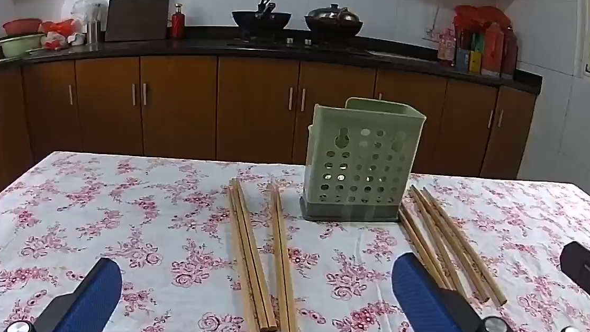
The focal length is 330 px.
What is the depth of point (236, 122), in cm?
152.5
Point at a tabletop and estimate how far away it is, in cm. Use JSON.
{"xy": [99, 223], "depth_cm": 34.5}
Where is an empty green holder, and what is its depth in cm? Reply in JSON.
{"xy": [358, 160], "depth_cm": 35.6}
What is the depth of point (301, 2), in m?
1.793
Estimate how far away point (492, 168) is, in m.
1.598
